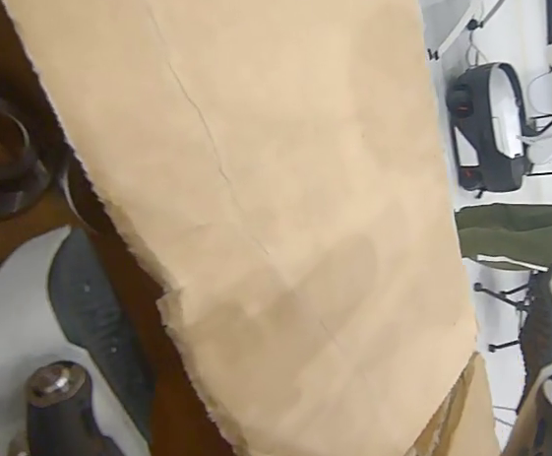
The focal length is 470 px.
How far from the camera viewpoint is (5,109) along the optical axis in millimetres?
188

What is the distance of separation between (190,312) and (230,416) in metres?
0.032

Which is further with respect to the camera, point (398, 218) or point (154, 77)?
point (398, 218)

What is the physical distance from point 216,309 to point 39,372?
39 millimetres

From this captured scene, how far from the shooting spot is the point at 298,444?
13.3 cm

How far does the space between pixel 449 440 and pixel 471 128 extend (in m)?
2.562

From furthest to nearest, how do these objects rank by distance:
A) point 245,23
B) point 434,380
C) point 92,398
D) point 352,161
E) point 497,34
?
point 497,34, point 434,380, point 352,161, point 245,23, point 92,398

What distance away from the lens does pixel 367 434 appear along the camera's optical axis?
148 millimetres

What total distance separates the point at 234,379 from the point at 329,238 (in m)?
0.046

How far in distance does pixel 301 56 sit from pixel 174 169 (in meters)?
0.047

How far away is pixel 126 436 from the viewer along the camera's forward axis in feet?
0.281

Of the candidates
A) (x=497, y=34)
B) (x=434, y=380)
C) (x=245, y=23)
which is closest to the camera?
(x=245, y=23)

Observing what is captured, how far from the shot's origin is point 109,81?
88mm

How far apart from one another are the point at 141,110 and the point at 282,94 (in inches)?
1.53

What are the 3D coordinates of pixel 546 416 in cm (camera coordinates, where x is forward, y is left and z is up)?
(7.7, -4.8, -3.3)

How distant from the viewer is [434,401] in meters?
0.174

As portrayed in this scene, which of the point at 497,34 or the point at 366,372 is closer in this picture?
the point at 366,372

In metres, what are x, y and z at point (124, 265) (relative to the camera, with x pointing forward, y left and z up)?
(0.225, 0.070, -0.017)

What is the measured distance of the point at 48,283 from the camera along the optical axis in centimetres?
9.2

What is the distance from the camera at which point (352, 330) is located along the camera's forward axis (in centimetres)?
14.2

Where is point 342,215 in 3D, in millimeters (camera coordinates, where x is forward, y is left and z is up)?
(136, -20, 4)

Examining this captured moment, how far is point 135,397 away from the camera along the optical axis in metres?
0.101

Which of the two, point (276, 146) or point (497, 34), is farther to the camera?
point (497, 34)
